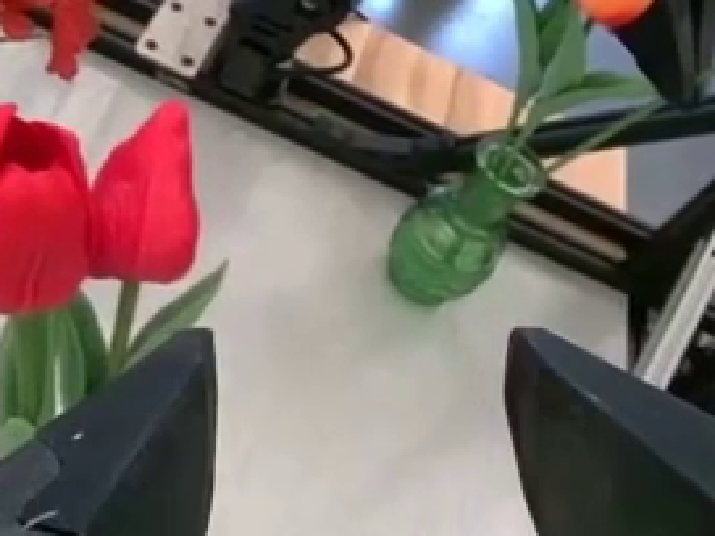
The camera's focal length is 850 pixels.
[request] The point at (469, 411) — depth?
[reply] 0.598 m or so.
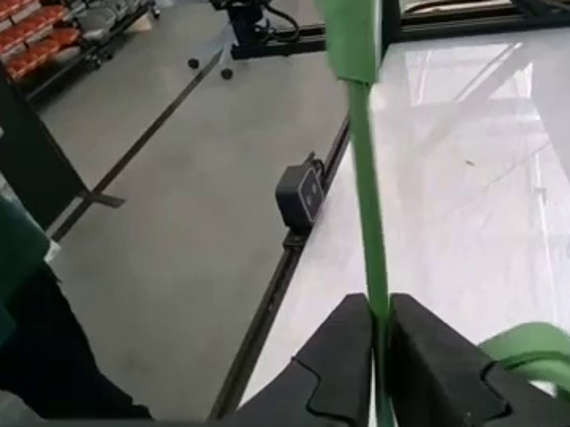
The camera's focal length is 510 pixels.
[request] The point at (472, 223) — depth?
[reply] 0.456 m or so.
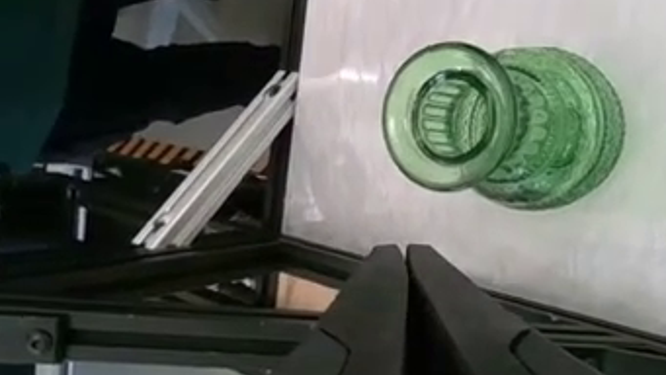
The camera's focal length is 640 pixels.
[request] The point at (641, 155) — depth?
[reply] 0.295 m or so.
